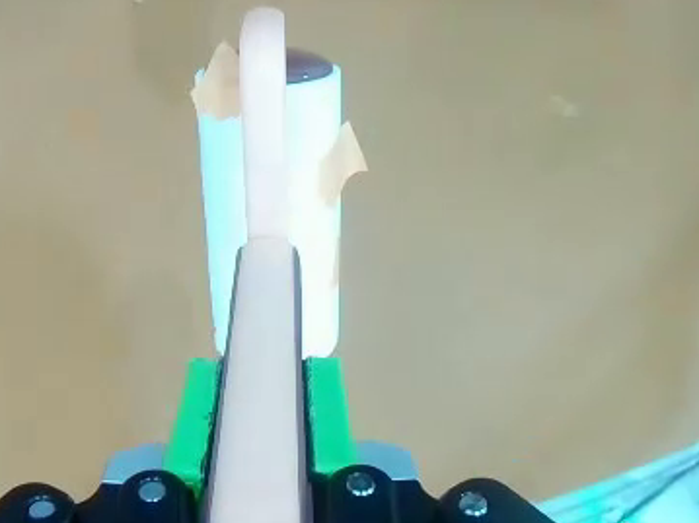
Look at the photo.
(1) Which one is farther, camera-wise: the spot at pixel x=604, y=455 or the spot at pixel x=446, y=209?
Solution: The spot at pixel x=604, y=455
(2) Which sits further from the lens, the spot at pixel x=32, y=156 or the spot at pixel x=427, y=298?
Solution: The spot at pixel x=427, y=298
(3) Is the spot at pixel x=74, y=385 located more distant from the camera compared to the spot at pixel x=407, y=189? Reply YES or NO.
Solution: NO
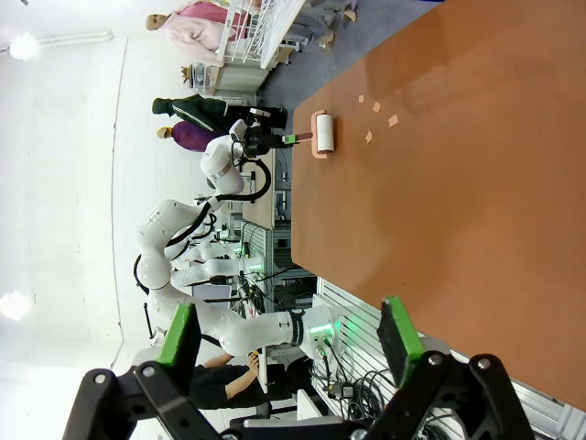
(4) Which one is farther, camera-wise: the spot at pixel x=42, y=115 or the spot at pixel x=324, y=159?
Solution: The spot at pixel x=42, y=115
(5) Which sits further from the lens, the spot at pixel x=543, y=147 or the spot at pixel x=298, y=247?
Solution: The spot at pixel x=298, y=247
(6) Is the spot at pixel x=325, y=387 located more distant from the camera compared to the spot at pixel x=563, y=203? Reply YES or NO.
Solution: YES
